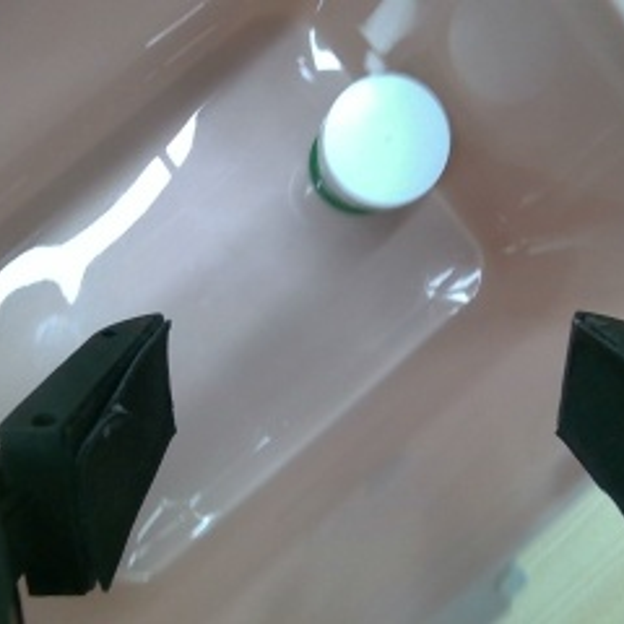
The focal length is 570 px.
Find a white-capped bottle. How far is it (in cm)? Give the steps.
Location: (383, 141)
Opposite edges: (315, 143), (451, 143)
Span in the image = 451 - 315 = 136 px
Actual span ≈ 4.2 cm
Distance = focal length × actual span / span in the image = 570 × 4.2 / 136 = 17.6 cm
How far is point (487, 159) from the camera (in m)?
0.201
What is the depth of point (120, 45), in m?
0.213
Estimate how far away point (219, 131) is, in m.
0.222
